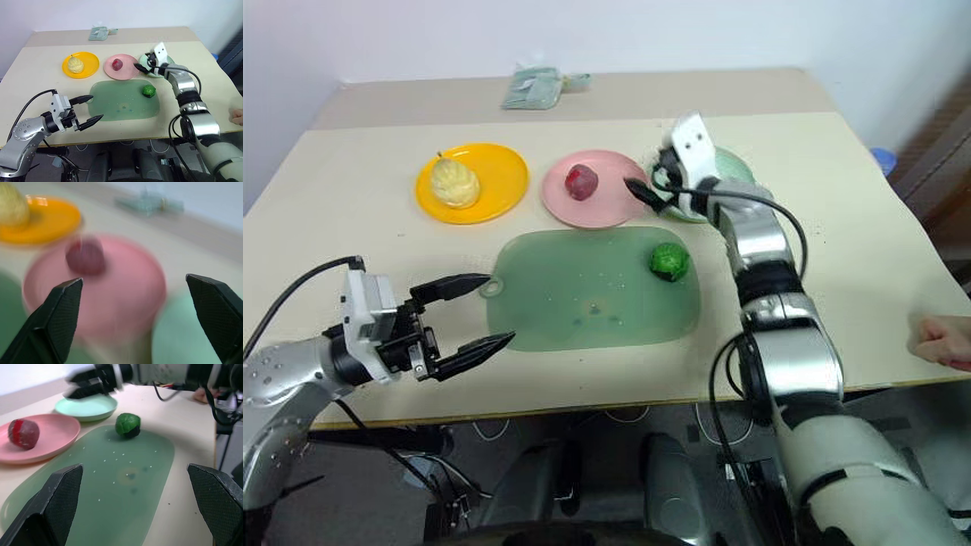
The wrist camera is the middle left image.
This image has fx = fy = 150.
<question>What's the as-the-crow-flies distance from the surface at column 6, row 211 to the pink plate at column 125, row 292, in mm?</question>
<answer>Approx. 264 millimeters.</answer>
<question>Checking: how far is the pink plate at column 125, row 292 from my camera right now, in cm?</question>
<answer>Approx. 20.6 centimeters.</answer>
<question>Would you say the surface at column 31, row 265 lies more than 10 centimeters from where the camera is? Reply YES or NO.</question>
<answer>YES.</answer>
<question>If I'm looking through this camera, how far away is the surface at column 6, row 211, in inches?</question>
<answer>Approx. 10.7 inches.</answer>
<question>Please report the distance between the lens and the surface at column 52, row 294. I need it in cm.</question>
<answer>Approx. 7.1 centimeters.</answer>
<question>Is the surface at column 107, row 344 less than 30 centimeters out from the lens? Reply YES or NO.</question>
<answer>YES.</answer>
